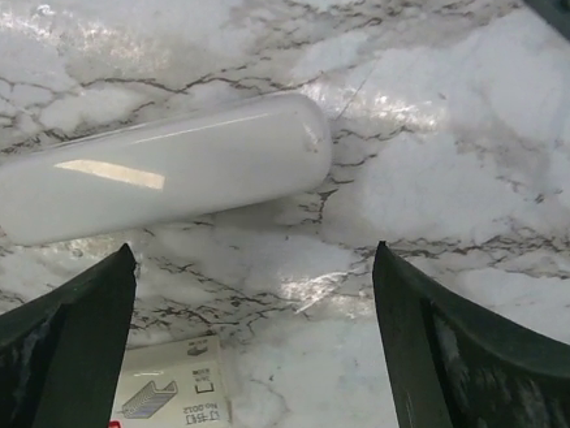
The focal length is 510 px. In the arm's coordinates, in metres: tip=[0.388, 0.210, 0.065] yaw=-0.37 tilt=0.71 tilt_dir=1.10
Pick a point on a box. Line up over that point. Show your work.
Box: at (175, 396)
Spot straight below the gripper: (247, 225)
Offset right in the image ≈ -0.029 m
Offset up in the image ≈ -0.062 m
Image right, in the arm's axes = (cos(yaw), sin(yaw)) = (cos(-0.37), sin(-0.37)) = (0.932, -0.362)
Image up, in the arm's axes = (-sin(yaw), cos(yaw)) = (0.362, 0.932)
Move = offset right × image right + offset up × image up = -0.029 × (0.932, -0.362) + (-0.062) × (0.362, 0.932) = (-0.049, -0.047) m
New position = tip + move = (0.388, 0.210) + (-0.049, -0.047) = (0.339, 0.163) m
Length of the move = √((-0.049)² + (-0.047)²) = 0.068 m
Lined up before moving (within 0.02 m)? 0.068 ≥ 0.02, so no
